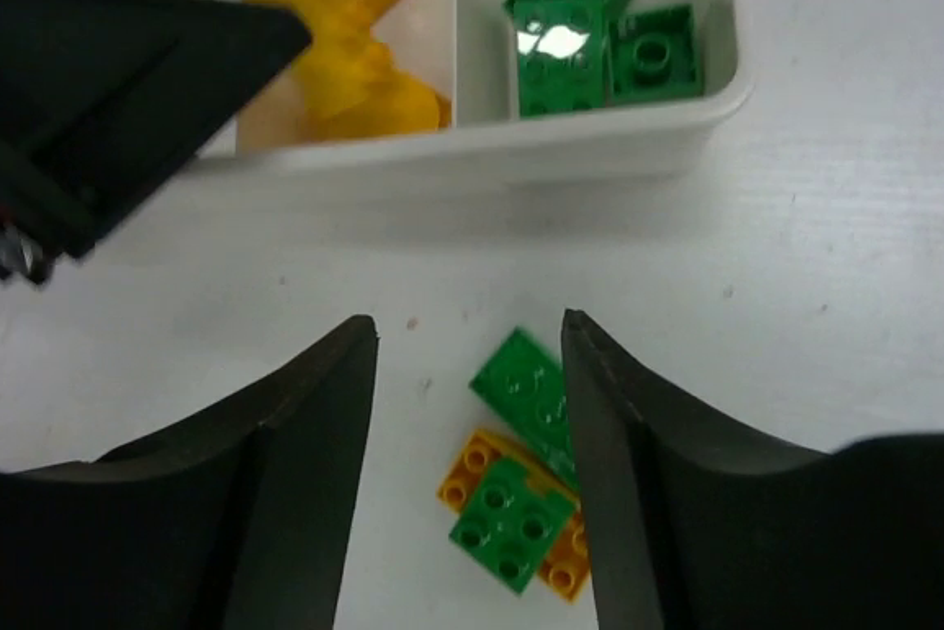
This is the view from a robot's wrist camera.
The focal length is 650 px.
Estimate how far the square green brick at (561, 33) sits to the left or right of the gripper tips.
Right by 3.2 centimetres
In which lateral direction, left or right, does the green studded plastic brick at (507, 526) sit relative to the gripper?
Right
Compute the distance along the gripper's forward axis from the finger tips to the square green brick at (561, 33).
12.7 centimetres
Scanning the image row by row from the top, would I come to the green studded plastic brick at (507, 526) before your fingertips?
No
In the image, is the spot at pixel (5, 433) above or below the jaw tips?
Below
